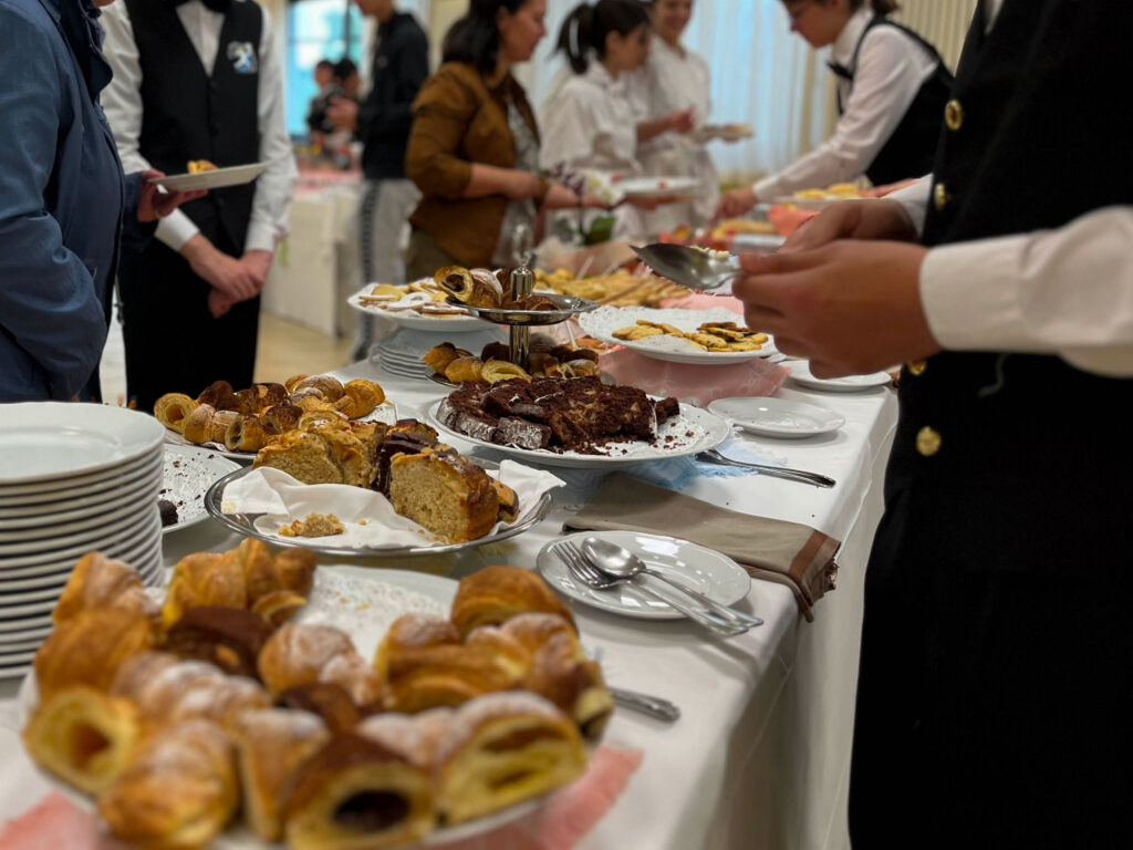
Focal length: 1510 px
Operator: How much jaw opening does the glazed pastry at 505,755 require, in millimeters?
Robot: 71 millimeters.
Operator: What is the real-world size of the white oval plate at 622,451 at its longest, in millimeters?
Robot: 326 millimeters.
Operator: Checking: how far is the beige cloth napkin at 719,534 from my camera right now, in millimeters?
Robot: 1468 millimeters.
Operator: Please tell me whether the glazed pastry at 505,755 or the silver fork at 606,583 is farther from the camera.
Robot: The silver fork.
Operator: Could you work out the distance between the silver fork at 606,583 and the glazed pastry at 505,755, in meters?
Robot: 0.378 meters.
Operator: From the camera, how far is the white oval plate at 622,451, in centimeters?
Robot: 160.5 centimeters.
